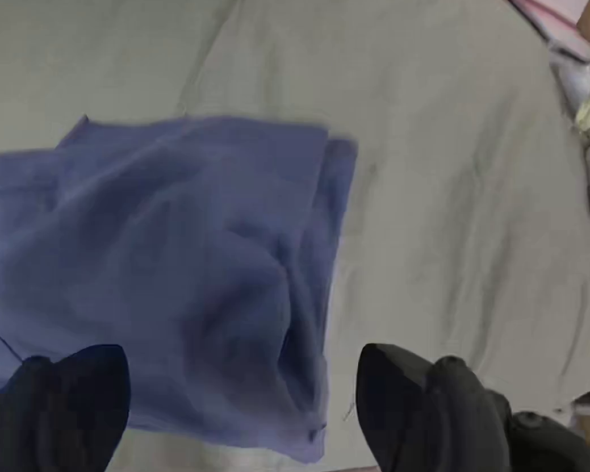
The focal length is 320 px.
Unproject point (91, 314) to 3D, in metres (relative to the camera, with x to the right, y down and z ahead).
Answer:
(-0.129, 0.053, 0.176)

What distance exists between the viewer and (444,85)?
258 mm

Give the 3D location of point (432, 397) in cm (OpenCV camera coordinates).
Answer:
(3.8, 4.3, 7.5)

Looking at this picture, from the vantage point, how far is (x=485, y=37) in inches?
12.30

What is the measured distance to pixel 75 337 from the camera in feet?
0.553

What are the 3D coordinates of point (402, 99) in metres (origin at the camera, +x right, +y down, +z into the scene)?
(0.091, -0.108, 0.241)

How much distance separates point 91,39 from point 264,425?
0.348m

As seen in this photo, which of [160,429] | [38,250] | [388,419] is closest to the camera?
[388,419]

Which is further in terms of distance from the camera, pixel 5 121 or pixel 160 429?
pixel 5 121

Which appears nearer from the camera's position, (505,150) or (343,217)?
(343,217)

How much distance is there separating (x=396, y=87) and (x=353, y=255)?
15.4 cm

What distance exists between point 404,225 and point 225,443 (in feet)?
0.540

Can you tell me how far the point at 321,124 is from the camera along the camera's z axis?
21.7 cm

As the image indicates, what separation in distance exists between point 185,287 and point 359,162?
13.9cm

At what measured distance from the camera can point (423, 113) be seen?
0.240 metres

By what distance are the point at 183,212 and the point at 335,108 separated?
13.4cm

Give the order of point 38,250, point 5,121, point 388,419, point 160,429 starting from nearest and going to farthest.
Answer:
point 388,419, point 160,429, point 38,250, point 5,121

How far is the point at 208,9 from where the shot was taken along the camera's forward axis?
25.5 centimetres

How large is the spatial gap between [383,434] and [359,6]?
1.199ft

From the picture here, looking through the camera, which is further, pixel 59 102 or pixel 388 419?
pixel 59 102

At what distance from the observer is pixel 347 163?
20.6 centimetres

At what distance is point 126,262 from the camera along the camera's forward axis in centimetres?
18.6

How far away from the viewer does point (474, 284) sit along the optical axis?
7.72 inches
